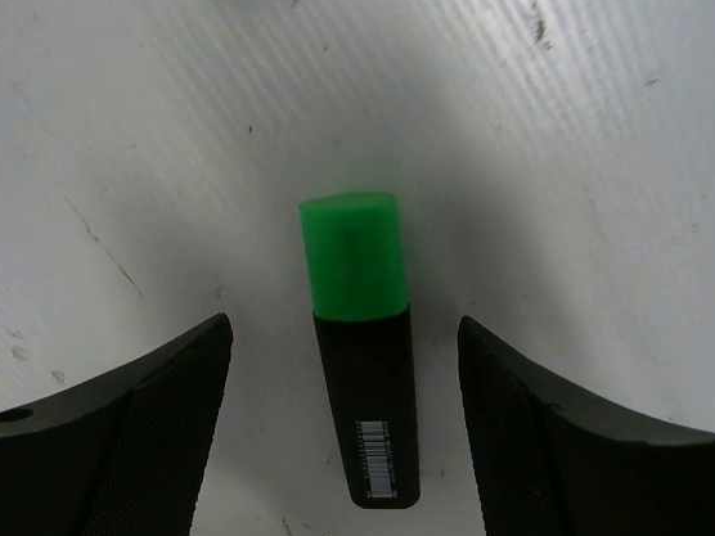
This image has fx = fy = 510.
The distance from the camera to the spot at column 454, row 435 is seventeen centimetres.
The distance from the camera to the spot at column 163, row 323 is sixteen centimetres.
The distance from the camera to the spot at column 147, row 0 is thirteen centimetres.
